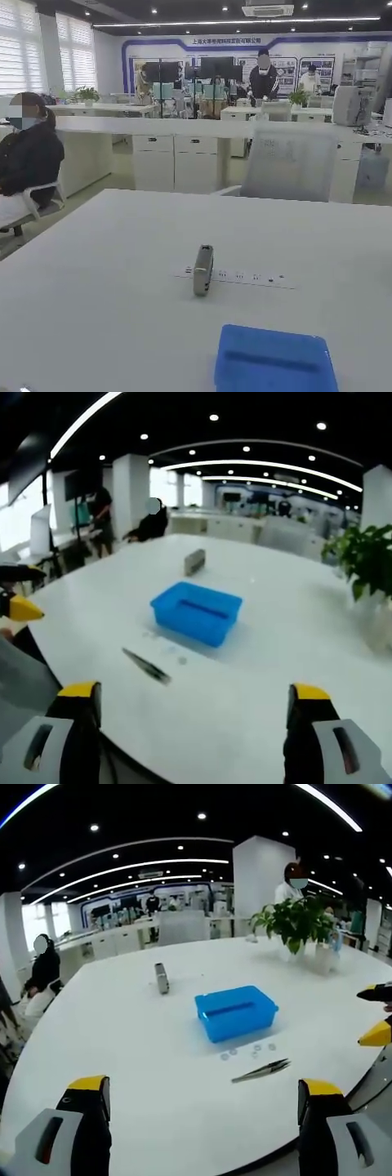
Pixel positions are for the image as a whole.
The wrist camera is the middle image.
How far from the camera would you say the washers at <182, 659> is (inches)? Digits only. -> 11.4
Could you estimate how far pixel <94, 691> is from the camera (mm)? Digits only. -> 79
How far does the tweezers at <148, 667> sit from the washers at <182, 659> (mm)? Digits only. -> 62
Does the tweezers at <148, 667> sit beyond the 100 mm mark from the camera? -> yep
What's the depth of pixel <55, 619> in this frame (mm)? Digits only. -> 363
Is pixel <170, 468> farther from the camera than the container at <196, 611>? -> yep
